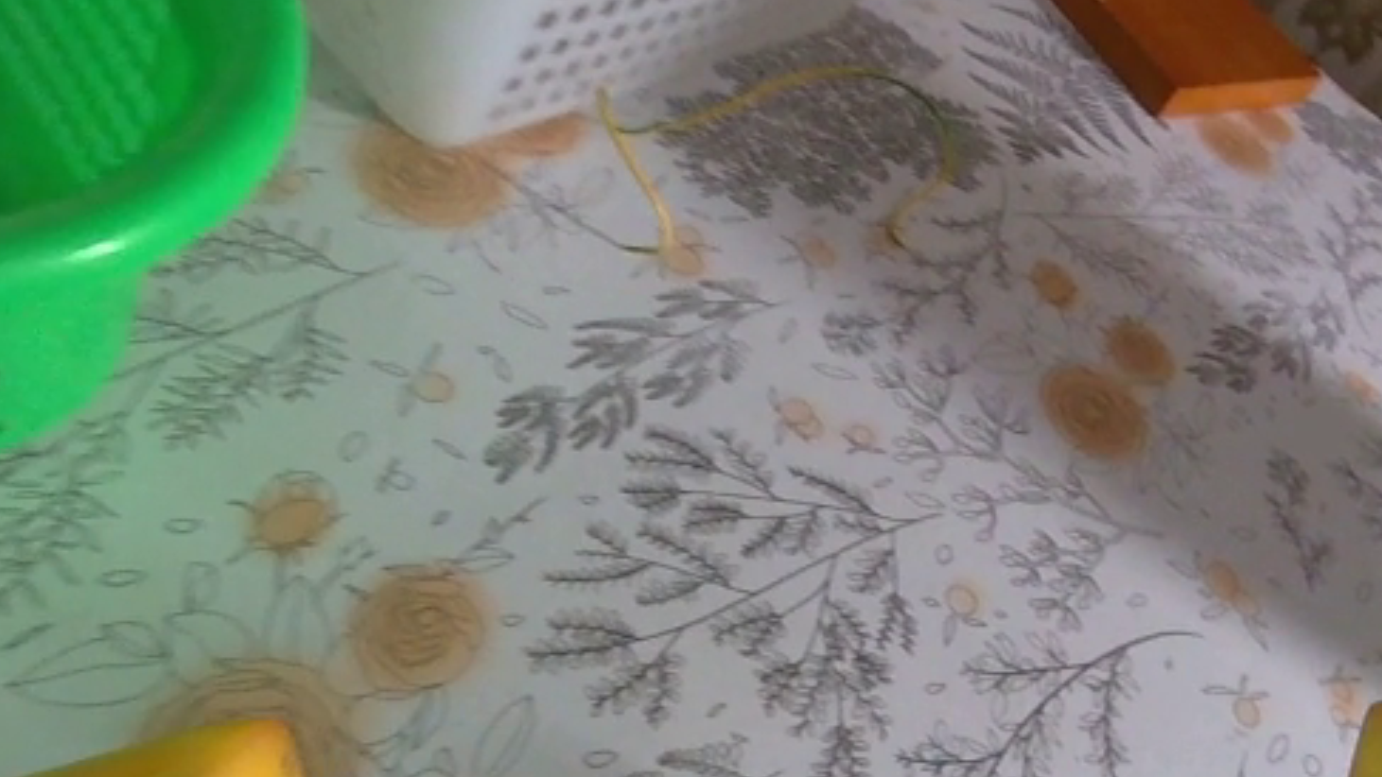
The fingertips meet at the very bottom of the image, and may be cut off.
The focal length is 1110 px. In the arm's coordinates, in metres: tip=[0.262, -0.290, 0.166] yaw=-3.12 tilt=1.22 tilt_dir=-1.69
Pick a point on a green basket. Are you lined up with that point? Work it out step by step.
Green basket: pixel (92, 15)
Spot straight below the gripper: below the picture
Offset right in the picture: about -0.133 m
Offset up in the picture: about 0.175 m
Picture right, in the arm's axes = (cos(yaw), sin(yaw)) = (cos(-3.12), sin(-3.12)) = (-1.000, -0.022)
Picture up, in the arm's axes = (-sin(yaw), cos(yaw)) = (0.022, -1.000)
Move = offset right * picture right + offset up * picture up = -0.133 * (-1.000, -0.022) + 0.175 * (0.022, -1.000) = (0.137, -0.172) m
Goal = tip + move = (0.262, -0.290) + (0.137, -0.172) = (0.399, -0.462) m
Distance to move = sqrt(0.137^2 + (-0.172)^2) = 0.220 m
Lined up (within 0.02 m)? 0.220 >= 0.02, so no
